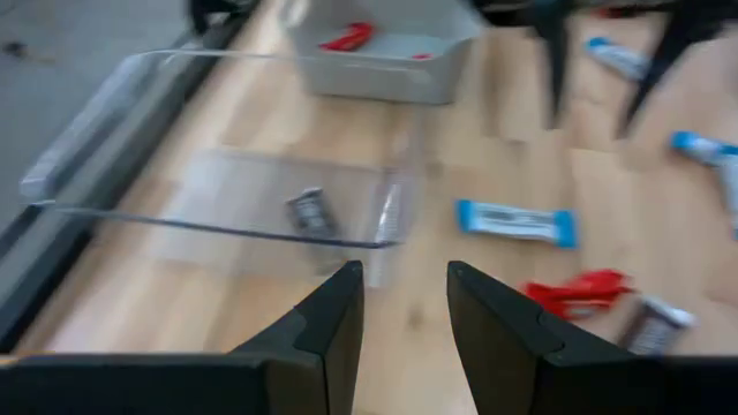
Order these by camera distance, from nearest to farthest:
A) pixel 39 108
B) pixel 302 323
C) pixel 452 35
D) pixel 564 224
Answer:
1. pixel 302 323
2. pixel 564 224
3. pixel 452 35
4. pixel 39 108

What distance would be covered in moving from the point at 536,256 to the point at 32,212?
417 millimetres

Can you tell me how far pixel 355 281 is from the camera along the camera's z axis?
8.9cm

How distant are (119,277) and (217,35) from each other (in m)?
0.313

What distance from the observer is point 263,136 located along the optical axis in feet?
1.247

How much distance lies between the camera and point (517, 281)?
28.9 cm

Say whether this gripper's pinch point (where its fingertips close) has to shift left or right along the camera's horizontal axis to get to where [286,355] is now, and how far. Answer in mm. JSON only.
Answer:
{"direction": "left", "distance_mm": 23}

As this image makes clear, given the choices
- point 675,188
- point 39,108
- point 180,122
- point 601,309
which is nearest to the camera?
point 601,309

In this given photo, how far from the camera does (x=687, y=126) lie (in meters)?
0.380

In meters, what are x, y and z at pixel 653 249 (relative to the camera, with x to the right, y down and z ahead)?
(0.230, 0.032, 0.302)

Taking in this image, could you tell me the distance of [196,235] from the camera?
0.316 meters

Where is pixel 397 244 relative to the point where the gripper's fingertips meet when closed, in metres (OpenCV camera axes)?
(0.010, 0.009, 0.199)

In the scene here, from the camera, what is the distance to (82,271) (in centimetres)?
29.8

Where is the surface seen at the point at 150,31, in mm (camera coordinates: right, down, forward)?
(-1181, -955, 1969)

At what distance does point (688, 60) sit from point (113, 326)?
0.649 metres

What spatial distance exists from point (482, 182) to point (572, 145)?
0.106 meters

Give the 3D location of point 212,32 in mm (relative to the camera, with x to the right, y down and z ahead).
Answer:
(-197, -220, 458)

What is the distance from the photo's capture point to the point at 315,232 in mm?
300

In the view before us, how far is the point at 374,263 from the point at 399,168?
0.102 meters

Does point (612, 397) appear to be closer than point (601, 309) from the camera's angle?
Yes

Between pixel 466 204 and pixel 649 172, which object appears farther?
pixel 649 172

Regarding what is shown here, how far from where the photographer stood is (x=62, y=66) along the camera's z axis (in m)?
1.812

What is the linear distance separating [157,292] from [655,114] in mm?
504

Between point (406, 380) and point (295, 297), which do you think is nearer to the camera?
point (406, 380)

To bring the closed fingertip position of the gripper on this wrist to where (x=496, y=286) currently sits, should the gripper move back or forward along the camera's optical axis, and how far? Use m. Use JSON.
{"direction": "back", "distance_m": 0.023}

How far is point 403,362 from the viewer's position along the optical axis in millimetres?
257

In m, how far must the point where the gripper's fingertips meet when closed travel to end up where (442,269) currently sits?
0.194
